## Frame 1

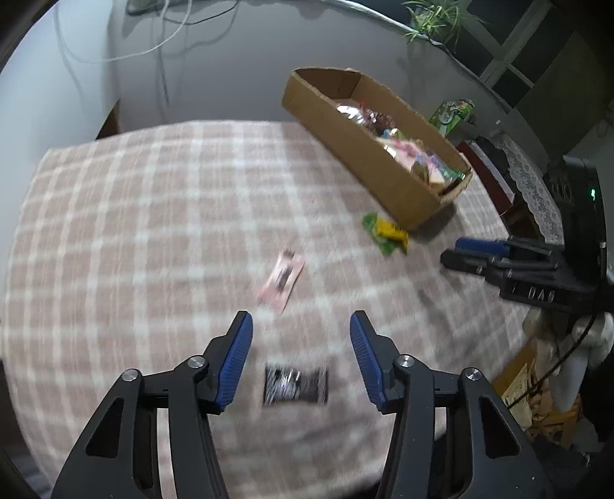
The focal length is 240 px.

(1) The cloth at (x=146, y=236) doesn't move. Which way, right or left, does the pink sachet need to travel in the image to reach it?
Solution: Left
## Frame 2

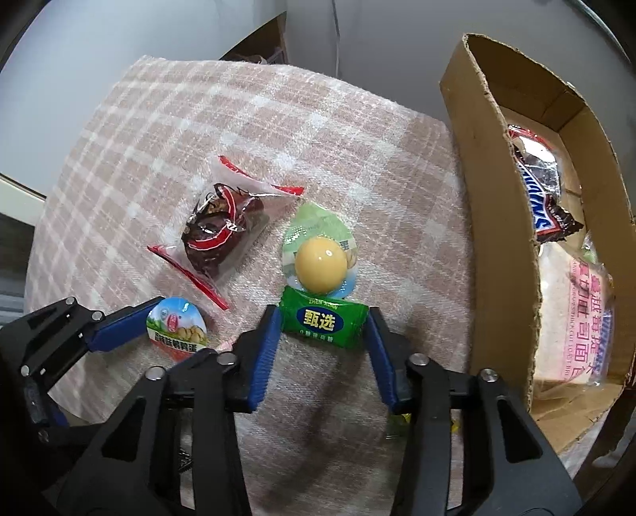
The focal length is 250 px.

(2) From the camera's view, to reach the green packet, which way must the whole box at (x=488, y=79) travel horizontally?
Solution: Left
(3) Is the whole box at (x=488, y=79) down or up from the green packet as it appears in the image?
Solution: Up
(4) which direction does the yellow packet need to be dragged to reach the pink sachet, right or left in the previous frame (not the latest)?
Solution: Left
